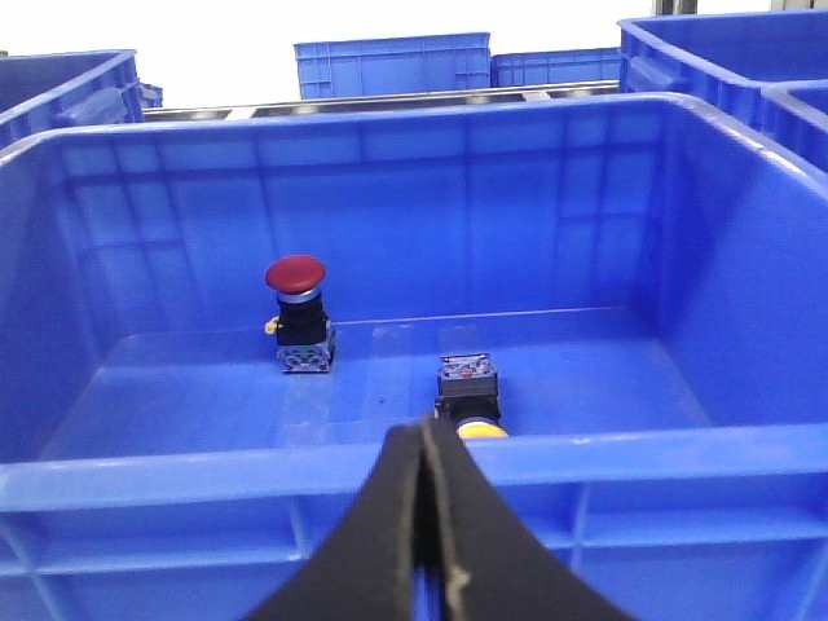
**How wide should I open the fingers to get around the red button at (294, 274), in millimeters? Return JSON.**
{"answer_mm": 37}

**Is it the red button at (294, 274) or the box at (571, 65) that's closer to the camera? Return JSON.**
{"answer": "red button"}

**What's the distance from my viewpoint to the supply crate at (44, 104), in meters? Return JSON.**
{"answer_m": 0.474}

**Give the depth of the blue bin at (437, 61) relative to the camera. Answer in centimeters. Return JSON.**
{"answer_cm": 105.4}

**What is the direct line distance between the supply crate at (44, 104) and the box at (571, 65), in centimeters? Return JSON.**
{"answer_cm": 93.3}

